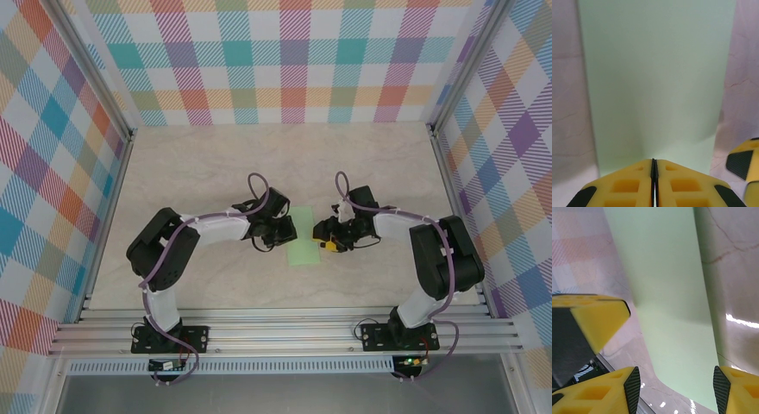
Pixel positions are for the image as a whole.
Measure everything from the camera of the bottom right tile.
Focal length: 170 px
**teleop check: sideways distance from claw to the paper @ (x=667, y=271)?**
Left by 0.006 m

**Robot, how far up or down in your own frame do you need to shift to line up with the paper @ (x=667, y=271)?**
Up by 0.045 m

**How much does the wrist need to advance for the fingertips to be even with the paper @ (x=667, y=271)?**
Approximately 0.050 m

